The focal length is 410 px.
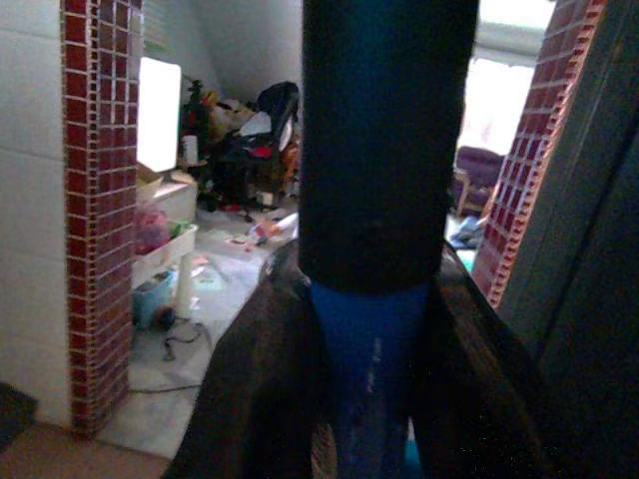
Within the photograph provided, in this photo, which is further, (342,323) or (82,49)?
(82,49)

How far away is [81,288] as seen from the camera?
92.9 centimetres

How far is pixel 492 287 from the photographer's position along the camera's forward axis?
835mm

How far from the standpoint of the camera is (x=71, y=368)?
3.227ft

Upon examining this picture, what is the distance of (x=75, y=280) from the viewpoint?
92.8 centimetres

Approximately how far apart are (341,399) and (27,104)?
3.424 feet

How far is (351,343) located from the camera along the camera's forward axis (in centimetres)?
6.9

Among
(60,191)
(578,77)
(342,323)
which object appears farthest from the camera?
(60,191)

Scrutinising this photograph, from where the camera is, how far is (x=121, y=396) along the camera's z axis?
3.696 ft

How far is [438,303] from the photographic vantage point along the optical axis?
67 millimetres

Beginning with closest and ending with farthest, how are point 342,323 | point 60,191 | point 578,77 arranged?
point 342,323 → point 578,77 → point 60,191

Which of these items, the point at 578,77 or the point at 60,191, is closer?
the point at 578,77

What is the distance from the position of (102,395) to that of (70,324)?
217 millimetres

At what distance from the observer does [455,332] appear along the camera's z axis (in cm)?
6.4

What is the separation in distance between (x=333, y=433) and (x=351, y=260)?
34mm

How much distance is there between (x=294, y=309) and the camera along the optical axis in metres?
0.063

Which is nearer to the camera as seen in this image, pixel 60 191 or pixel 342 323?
pixel 342 323

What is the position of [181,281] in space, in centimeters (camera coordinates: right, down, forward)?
(-53.1, 18.1, 152.9)

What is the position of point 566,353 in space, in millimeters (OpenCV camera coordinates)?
(482, 236, 794)

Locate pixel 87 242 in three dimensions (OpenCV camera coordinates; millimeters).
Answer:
(-523, 20, 900)

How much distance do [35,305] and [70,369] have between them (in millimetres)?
176

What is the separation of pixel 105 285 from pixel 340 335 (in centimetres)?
104.7
